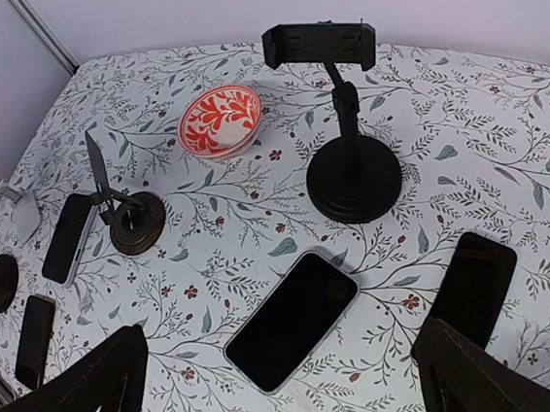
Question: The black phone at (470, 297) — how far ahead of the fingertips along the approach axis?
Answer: 0.135 metres.

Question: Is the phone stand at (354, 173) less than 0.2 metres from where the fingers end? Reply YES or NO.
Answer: NO.

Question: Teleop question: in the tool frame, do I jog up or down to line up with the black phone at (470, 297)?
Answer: Down.

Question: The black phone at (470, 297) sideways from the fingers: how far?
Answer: Right by 0.193 metres.

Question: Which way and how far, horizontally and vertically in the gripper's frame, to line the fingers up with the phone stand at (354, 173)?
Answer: Right by 0.086 metres, down by 0.062 metres.

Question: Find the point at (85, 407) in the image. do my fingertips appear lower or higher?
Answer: Higher.

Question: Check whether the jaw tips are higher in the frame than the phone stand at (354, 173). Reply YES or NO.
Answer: NO.

